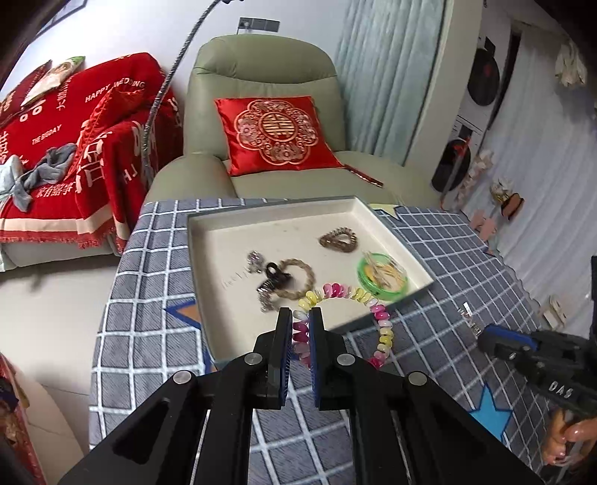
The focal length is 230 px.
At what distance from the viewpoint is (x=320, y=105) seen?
0.920 m

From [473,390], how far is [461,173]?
6.495 ft

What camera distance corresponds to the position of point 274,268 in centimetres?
27.6

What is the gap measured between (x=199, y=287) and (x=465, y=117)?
6.303 ft

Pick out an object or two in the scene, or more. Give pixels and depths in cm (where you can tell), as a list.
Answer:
- green bangle (381, 276)
- red blanket (62, 118)
- red cushion (274, 134): 72.5 cm
- shallow white tray (231, 231): 32.3 cm
- pink-and-yellow beaded bracelet (349, 293)
- brown bead bracelet (338, 240)

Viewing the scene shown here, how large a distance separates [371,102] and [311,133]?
0.463 m

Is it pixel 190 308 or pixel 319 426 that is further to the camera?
pixel 190 308

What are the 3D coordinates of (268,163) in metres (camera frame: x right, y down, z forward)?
(-0.106, -0.301, 0.711)

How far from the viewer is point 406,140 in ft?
2.996

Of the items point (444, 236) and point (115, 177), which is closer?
point (444, 236)

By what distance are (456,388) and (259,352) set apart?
10.25 inches

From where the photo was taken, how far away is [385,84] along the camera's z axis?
32.19 inches

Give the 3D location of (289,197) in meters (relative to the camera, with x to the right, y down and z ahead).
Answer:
(-0.032, -0.154, 0.610)

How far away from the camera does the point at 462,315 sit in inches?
11.05

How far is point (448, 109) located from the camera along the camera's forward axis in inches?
31.95

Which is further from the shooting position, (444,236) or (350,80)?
(350,80)

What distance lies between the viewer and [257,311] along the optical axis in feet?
0.779

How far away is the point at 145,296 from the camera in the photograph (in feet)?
0.738
